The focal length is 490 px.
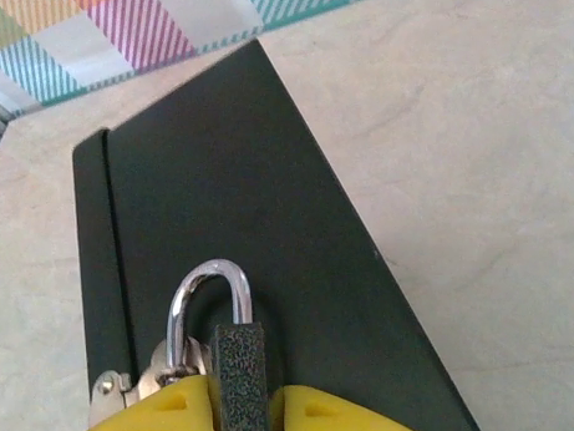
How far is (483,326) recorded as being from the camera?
0.267 metres

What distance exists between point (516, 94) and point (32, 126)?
0.546m

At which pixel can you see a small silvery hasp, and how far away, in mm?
(116, 386), 127 mm

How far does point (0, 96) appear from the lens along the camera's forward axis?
64.1 centimetres

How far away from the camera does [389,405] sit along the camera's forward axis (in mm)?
98

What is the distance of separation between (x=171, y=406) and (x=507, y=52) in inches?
13.71

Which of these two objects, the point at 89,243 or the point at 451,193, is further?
the point at 451,193

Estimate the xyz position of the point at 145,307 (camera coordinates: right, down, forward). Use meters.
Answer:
(-0.042, 0.027, 0.142)

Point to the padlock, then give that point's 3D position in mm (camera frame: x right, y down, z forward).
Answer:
(239, 356), at (-8, 23, 78)

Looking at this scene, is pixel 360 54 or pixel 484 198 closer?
pixel 484 198

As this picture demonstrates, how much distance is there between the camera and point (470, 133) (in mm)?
330

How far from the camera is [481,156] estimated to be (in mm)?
318

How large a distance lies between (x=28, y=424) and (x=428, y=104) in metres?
0.388

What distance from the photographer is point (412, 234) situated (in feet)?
1.018

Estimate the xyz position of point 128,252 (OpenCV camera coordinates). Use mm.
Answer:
(-52, 12, 157)

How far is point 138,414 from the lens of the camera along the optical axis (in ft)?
0.249

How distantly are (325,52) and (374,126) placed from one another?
0.335ft

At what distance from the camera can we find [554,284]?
26.4cm

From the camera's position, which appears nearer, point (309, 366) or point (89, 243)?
point (309, 366)
